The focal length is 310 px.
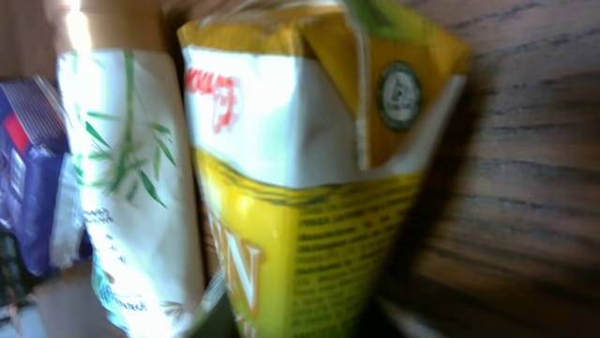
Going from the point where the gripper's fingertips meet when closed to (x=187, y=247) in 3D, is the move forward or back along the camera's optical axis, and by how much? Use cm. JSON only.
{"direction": "forward", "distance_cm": 6.3}

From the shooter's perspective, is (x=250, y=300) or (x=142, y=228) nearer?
(x=250, y=300)

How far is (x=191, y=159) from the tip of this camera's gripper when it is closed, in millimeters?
92

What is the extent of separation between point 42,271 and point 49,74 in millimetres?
213

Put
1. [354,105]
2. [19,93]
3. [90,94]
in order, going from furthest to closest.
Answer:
[19,93] > [90,94] > [354,105]

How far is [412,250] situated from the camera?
8.8 cm

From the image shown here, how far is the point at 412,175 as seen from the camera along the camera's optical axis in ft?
0.208

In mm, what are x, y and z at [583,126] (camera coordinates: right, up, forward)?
(59, 8, 62)

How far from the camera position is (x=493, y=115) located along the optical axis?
0.234 feet

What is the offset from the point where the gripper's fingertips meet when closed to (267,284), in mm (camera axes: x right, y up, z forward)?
(-5, 12, -36)

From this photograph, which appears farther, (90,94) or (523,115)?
(90,94)

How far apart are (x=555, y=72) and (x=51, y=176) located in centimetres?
27.7

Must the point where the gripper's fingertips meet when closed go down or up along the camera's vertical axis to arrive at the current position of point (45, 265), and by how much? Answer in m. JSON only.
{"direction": "down", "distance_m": 0.048}

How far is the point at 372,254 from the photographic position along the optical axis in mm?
63

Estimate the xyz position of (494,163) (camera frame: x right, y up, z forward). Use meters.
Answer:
(0.047, 0.001, 0.072)

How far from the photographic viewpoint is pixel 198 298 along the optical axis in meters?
0.162

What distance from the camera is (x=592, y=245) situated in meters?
0.063

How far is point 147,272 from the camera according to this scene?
0.484ft

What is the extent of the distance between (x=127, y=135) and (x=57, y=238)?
0.594 feet

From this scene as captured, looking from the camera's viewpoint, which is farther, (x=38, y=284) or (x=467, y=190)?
(x=38, y=284)

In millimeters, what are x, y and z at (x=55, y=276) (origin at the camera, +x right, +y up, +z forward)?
(-360, -162, 449)

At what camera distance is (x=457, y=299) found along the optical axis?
0.268 feet

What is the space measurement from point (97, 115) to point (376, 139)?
0.409 feet

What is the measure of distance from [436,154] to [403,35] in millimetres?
36

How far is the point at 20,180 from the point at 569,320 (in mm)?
295

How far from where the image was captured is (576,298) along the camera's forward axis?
0.066m

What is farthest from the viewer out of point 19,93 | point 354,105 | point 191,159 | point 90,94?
point 19,93
